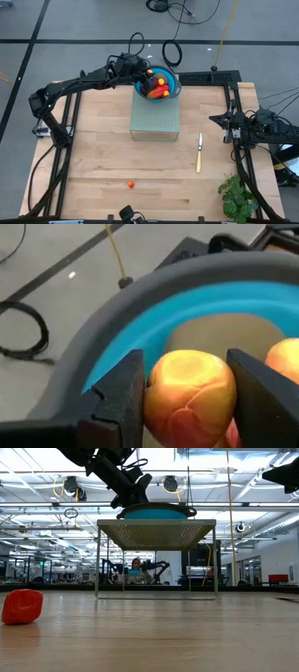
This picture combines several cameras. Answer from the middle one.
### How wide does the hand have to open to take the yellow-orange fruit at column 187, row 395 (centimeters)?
2.6 cm

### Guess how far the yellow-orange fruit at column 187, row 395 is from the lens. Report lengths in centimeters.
8.9 cm

